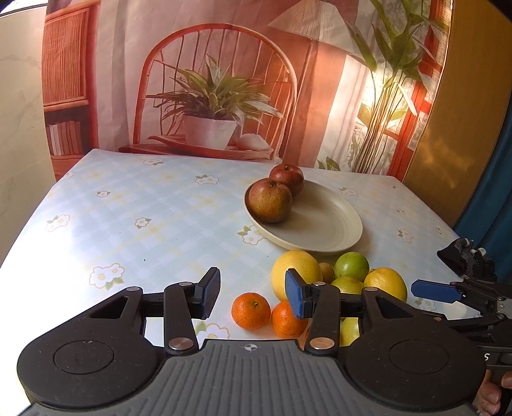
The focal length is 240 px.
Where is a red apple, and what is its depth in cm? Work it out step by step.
Pixel: (269, 198)
Edge pixels: (249, 192), (290, 210)
Span in pixels = sqrt((290 - 249)^2 + (210 - 192)^2) = 45 px
Real span: about 6.7 cm
Depth = focal length * real span / span in pixels = 240 * 6.7 / 45 = 35.7 cm
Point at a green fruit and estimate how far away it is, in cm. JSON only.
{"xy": [351, 265], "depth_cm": 26.2}
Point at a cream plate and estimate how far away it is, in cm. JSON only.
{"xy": [322, 223], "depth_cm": 38.0}
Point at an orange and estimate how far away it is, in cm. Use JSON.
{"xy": [251, 308], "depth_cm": 21.0}
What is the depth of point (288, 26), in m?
0.44
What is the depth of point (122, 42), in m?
0.40
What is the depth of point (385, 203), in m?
0.50
